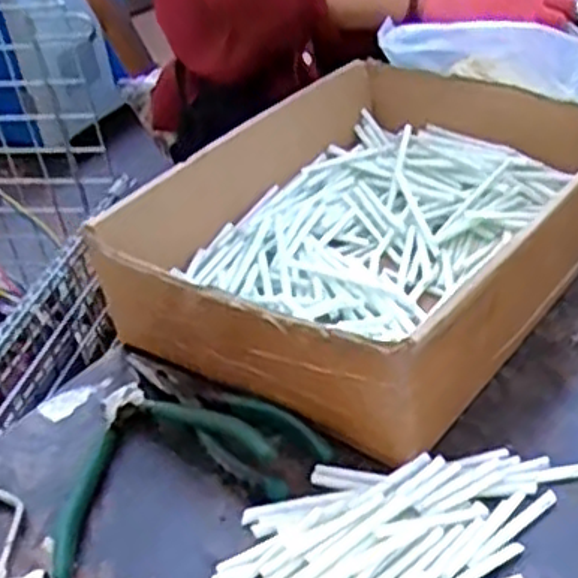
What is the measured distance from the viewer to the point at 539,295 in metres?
0.53

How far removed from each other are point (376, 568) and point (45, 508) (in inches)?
7.43

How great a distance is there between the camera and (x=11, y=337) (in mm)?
983

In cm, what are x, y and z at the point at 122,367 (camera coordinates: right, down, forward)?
(-10.8, 5.1, 55.5)

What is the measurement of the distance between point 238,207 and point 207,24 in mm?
393

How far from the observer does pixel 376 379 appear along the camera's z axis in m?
0.43

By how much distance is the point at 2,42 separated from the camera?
1.16 m

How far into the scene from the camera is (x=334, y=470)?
18.13 inches

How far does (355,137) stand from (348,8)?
0.20m

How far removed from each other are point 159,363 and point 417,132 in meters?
0.29

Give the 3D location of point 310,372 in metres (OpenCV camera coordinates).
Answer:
(0.012, 0.045, 0.456)

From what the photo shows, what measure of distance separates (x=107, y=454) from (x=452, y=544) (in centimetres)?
20.7

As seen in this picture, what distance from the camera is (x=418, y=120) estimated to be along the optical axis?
2.338ft

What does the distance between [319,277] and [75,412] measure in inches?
7.12

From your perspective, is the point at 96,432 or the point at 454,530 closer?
the point at 454,530

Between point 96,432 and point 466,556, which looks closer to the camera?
point 466,556

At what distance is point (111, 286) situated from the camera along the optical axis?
0.57m

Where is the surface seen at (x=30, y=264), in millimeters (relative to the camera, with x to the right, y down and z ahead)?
(-414, -39, 1389)

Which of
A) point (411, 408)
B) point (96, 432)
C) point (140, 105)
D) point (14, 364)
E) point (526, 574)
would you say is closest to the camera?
point (526, 574)

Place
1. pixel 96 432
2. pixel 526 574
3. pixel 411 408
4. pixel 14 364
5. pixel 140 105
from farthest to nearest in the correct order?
pixel 140 105 → pixel 14 364 → pixel 96 432 → pixel 411 408 → pixel 526 574

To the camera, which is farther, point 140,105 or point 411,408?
point 140,105

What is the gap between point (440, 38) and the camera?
2.200 ft

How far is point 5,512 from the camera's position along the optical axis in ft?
1.54
